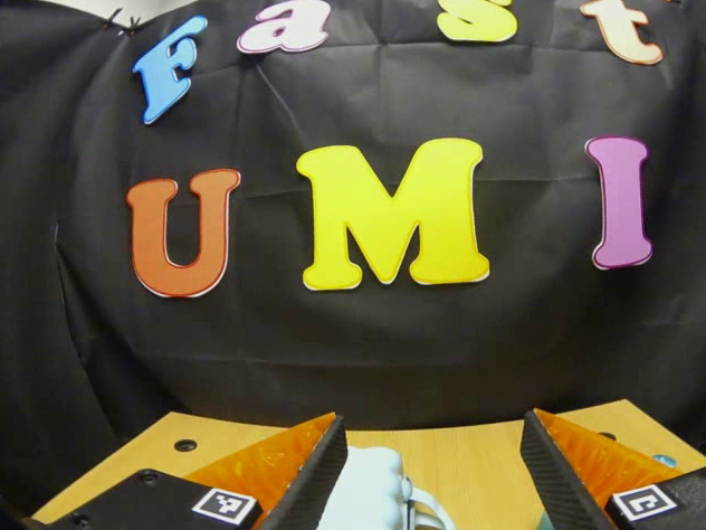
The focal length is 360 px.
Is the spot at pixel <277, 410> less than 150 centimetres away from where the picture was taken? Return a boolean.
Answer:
true
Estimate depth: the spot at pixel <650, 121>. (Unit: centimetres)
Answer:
52.3 centimetres
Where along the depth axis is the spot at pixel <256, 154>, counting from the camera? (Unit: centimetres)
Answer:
68.7 centimetres
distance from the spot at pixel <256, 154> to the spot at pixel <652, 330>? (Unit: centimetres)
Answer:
92.2 centimetres
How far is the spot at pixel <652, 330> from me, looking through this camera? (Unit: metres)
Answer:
0.531 metres
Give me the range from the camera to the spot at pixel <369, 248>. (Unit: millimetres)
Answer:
639 millimetres
